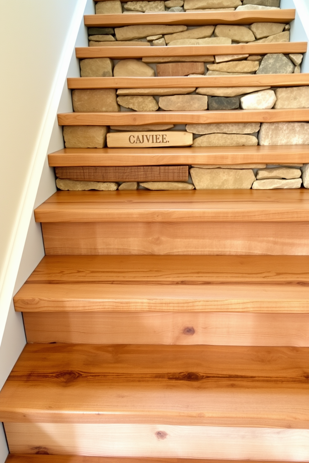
From where this photo was taken, how far away is pixel (163, 381)? (Unit: centimetres)
It's 157 cm away.
From where this photo was taken, how far away is the flat stone at (224, 128)? (Unit: centimetres)
It's 208 cm away.
From where this photo was taken, how far away is the gray stone at (275, 65)? (Unit: centimetres)
It's 225 cm away.
From where this photo was taken, how far away is pixel (85, 276)? (Unit: centimetres)
It's 173 cm away.
From where this photo was taken, how far away is pixel (98, 306)? (Unit: centimetres)
It's 162 cm away.
From where this photo was taken, how far away is pixel (97, 355)? (Unit: centimetres)
It's 166 cm away.
What's the as-the-crow-flies distance from the gray stone at (275, 65) to the flat stone at (224, 128)? (Unit: centimetres)
Roughly 42 cm.
